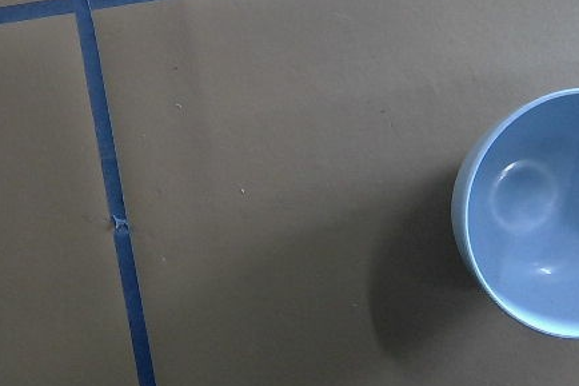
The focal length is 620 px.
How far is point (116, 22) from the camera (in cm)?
36.4
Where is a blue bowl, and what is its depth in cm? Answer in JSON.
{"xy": [556, 211], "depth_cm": 36.8}
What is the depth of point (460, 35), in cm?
37.4
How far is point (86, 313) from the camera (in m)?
0.368
